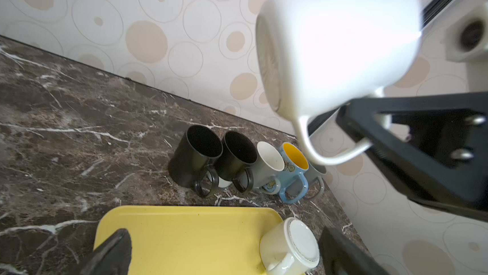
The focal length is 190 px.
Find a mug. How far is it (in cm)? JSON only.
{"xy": [289, 248], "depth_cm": 32.9}
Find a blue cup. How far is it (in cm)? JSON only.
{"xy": [301, 168], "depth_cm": 46.6}
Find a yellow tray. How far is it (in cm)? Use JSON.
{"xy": [197, 261], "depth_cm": 31.0}
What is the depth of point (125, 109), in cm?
44.9
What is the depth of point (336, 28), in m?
0.12
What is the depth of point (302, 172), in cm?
47.3
